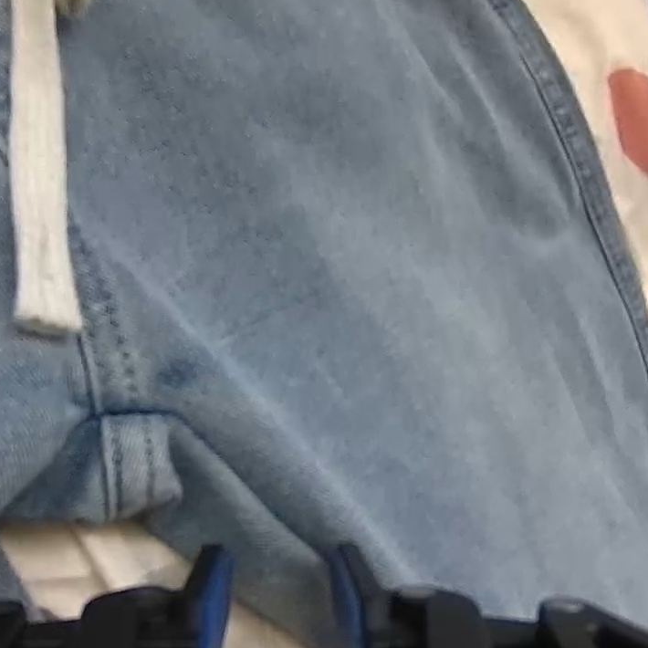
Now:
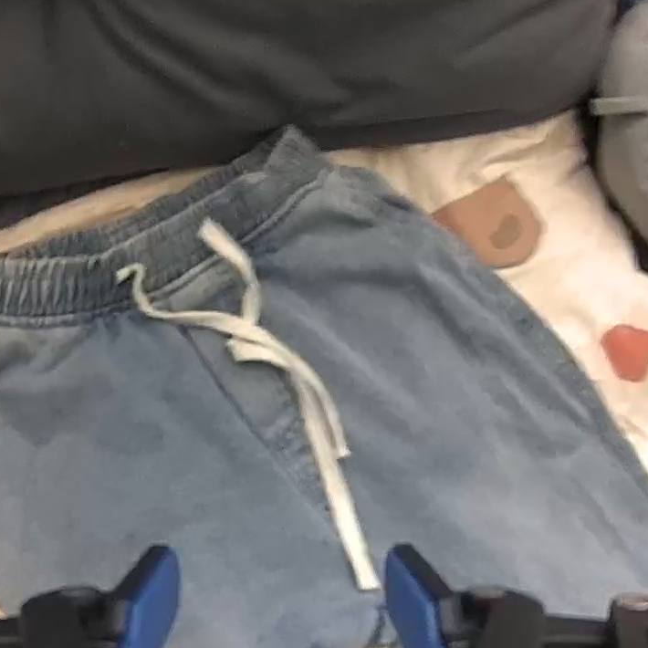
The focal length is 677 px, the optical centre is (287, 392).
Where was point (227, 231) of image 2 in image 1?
out of view
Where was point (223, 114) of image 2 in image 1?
out of view
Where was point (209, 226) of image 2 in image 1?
out of view
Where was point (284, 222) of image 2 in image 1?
out of view
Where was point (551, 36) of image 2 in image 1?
out of view
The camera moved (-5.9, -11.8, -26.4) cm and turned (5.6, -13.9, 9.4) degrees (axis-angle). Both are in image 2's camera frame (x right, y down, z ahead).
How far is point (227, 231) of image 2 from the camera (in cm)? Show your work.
Same point in image 1: out of view, so can't triangulate
Depth ≈ 44.1 cm
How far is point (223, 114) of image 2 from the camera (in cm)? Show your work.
Same point in image 1: out of view, so can't triangulate
Depth ≈ 43.4 cm
